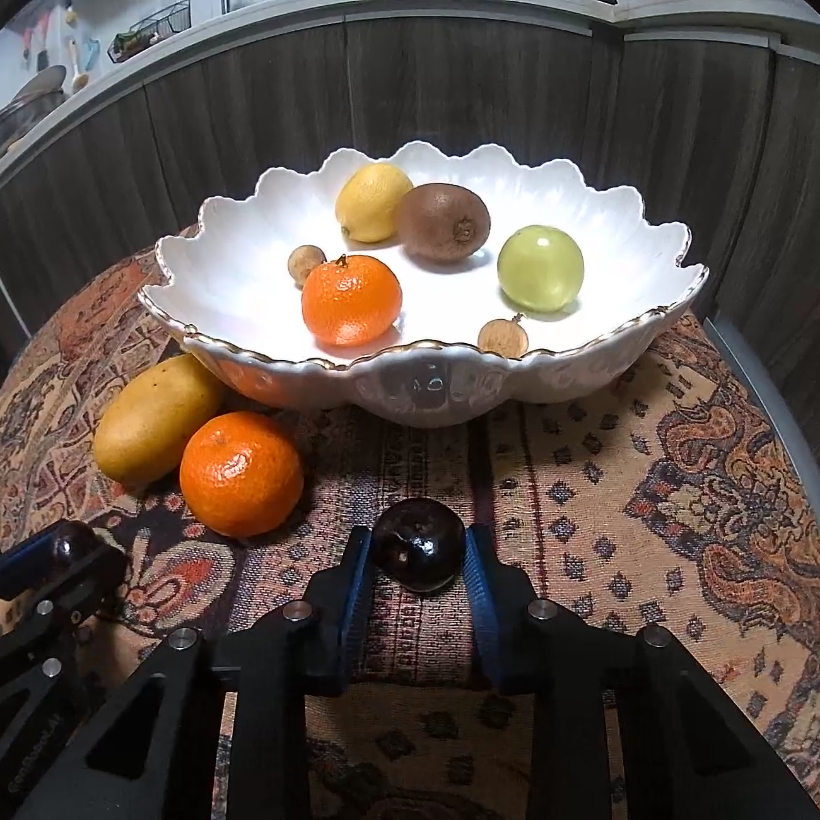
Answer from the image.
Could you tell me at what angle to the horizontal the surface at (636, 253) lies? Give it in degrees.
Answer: approximately 54 degrees
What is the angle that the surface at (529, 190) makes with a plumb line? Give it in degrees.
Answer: approximately 39 degrees
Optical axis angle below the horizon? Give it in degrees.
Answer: approximately 48 degrees
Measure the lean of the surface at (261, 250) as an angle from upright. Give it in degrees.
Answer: approximately 41 degrees
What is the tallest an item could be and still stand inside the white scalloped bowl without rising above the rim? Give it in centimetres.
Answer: approximately 6 centimetres
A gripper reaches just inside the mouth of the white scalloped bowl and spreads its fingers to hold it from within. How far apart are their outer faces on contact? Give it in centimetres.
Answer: approximately 27 centimetres
